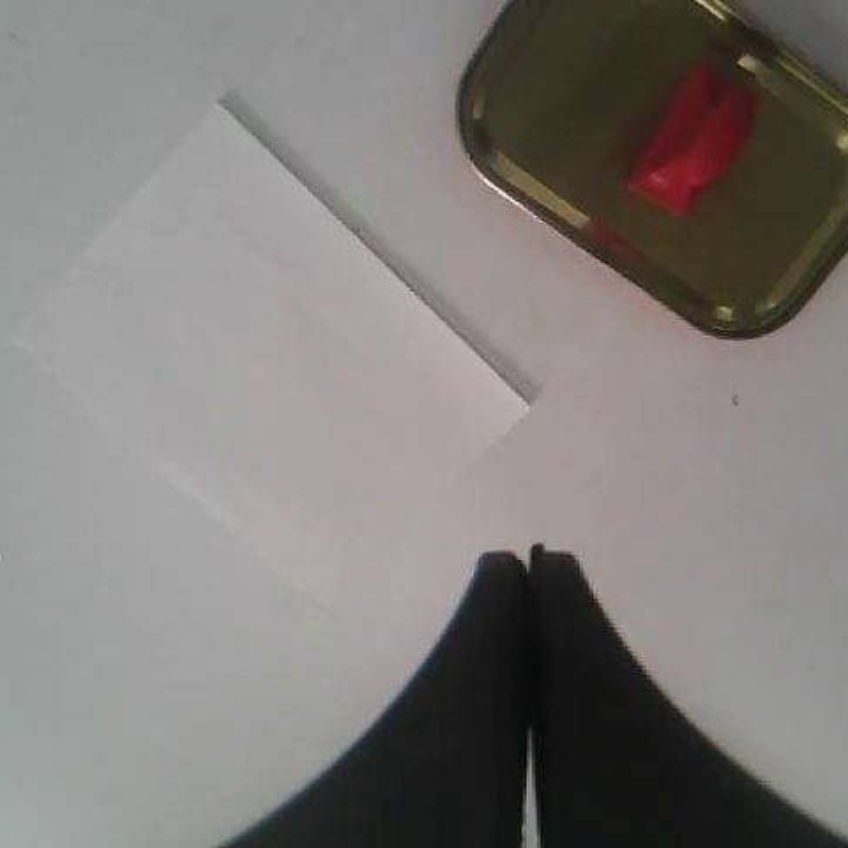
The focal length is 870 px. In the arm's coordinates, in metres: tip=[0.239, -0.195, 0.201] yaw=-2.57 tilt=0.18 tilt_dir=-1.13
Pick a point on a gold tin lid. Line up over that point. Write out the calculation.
Gold tin lid: pixel (571, 83)
Where the gripper would land: (507, 382)
Error right in the picture ≈ 0.020 m
Error up in the picture ≈ 0.098 m
Picture right, in the arm's axes = (cos(yaw), sin(yaw)) = (cos(-2.57), sin(-2.57)) = (-0.841, -0.541)
Picture up, in the arm's axes = (-sin(yaw), cos(yaw)) = (0.541, -0.841)
Move = error right × picture right + error up × picture up = 0.020 × (-0.841, -0.541) + 0.098 × (0.541, -0.841) = (0.036, -0.093) m
Goal = tip + move = (0.239, -0.195) + (0.036, -0.093) = (0.275, -0.288) m
Distance to move = √(0.036² + (-0.093)²) = 0.100 m
Lined up already (within 0.02 m)? 0.100 ≥ 0.02, so no
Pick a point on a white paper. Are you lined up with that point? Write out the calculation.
White paper: pixel (225, 325)
Where the gripper would land: (507, 382)
Error right in the picture ≈ -0.095 m
Error up in the picture ≈ 0.020 m
Picture right, in the arm's axes = (cos(yaw), sin(yaw)) = (cos(-2.57), sin(-2.57)) = (-0.841, -0.541)
Picture up, in the arm's axes = (-sin(yaw), cos(yaw)) = (0.541, -0.841)
Move = error right × picture right + error up × picture up = -0.095 × (-0.841, -0.541) + 0.020 × (0.541, -0.841) = (0.091, 0.035) m
Goal = tip + move = (0.239, -0.195) + (0.091, 0.035) = (0.330, -0.160) m
Distance to move = √(0.091² + 0.035²) = 0.097 m
Lined up (within 0.02 m)? 0.097 ≥ 0.02, so no
